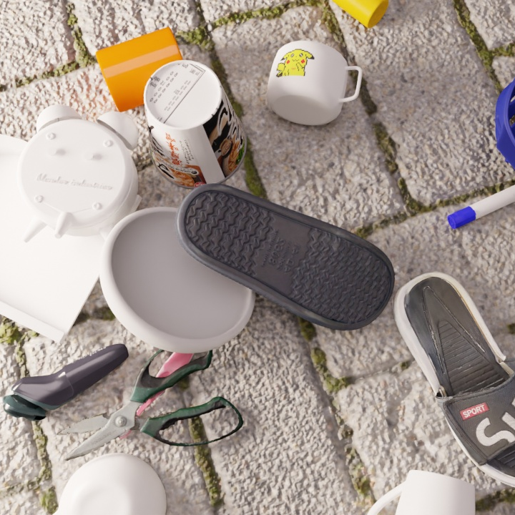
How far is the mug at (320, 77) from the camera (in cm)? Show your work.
Endpoints: (267, 82), (361, 82)
Physical size ≈ 11.3 cm
Size in pixels = 361 − 267 = 94 px
Focal length ≈ 660 px
Distance from the camera = focal length × physical size ÷ size in pixels = 660 × 11.3 ÷ 94 = 79.3 cm
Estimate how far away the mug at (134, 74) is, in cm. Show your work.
Endpoints: (106, 82), (181, 55)
Physical size ≈ 10.2 cm
Size in pixels = √((181 − 106)² + (82 − 55)²) = 80 px
Distance from the camera = focal length × physical size ÷ size in pixels = 660 × 10.2 ÷ 80 = 84.1 cm
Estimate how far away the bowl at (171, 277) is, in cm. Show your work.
Endpoints: (114, 226), (223, 344)
Physical size ≈ 17.9 cm
Size in pixels = √((223 − 114)² + (344 − 226)²) = 161 px
Distance from the camera = focal length × physical size ÷ size in pixels = 660 × 17.9 ÷ 161 = 73.4 cm
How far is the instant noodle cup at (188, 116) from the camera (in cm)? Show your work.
Endpoints: (194, 60), (194, 187)
Physical size ≈ 15.0 cm
Size in pixels = 187 − 60 = 127 px
Distance from the camera = focal length × physical size ÷ size in pixels = 660 × 15.0 ÷ 127 = 78.0 cm
